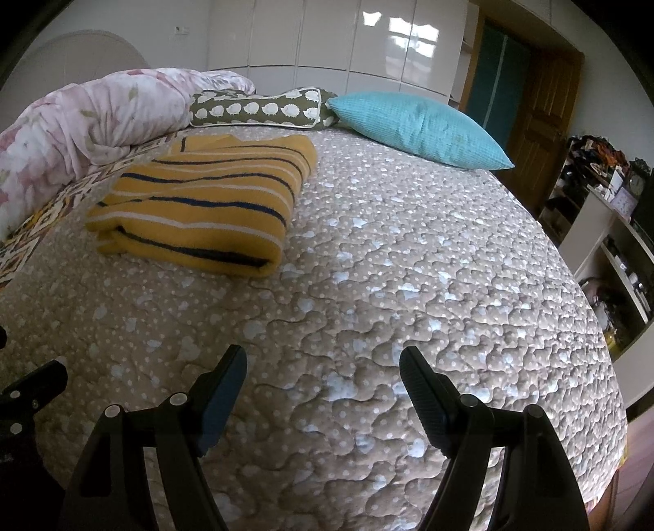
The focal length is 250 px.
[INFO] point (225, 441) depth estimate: 0.106 meters
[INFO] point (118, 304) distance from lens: 0.152 meters
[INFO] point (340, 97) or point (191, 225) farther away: point (340, 97)
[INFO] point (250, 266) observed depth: 0.175 meters
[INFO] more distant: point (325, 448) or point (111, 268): point (111, 268)
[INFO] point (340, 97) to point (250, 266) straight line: 0.469 meters
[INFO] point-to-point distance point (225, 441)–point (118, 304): 0.139 meters
